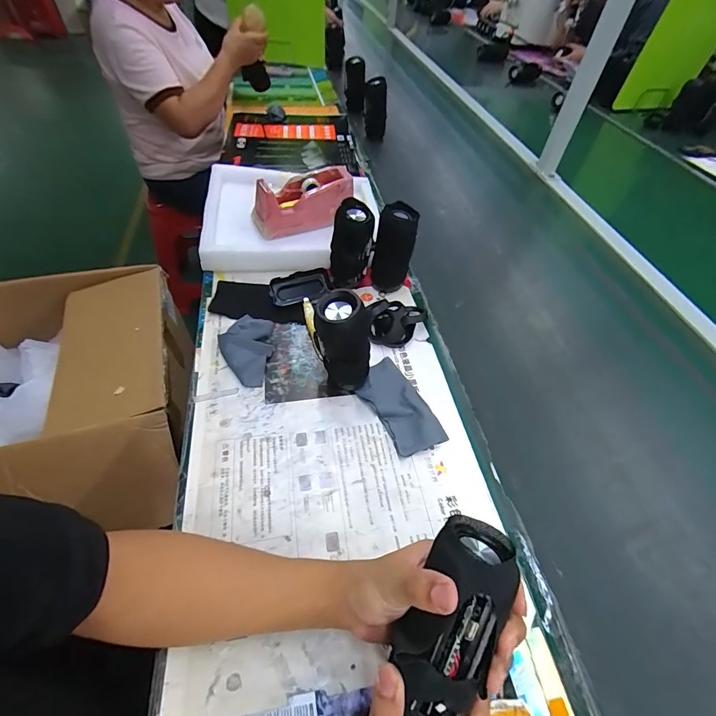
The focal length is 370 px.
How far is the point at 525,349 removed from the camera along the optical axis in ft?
2.04

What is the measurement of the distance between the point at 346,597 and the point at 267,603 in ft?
0.24

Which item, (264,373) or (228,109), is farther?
(228,109)

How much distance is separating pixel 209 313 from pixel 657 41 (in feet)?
6.32

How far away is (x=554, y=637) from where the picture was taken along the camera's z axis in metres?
0.38

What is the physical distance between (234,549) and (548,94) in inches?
104.26

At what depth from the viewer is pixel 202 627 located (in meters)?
0.33

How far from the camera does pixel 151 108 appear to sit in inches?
42.16

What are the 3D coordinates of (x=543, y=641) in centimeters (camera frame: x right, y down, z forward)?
(18.8, 28.6, 37.3)

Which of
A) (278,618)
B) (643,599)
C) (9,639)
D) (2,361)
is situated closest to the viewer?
(9,639)

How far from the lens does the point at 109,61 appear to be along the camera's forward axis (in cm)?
105.2

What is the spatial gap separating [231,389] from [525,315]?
530 millimetres

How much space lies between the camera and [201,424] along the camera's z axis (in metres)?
0.50

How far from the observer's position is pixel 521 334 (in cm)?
64.4

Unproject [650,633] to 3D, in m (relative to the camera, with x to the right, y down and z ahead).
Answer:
(0.313, 0.294, 0.395)

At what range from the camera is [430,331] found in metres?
0.62

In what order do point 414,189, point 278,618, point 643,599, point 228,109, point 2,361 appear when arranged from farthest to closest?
point 228,109 > point 414,189 > point 2,361 > point 643,599 > point 278,618

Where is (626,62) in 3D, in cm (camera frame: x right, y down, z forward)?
(112.8, -124.1, 155.1)

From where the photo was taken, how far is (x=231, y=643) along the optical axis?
1.175 ft

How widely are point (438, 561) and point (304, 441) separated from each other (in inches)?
10.07

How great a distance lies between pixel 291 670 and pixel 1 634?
9.07 inches

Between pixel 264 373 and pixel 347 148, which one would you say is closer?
pixel 264 373

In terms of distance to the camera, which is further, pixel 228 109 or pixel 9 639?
pixel 228 109
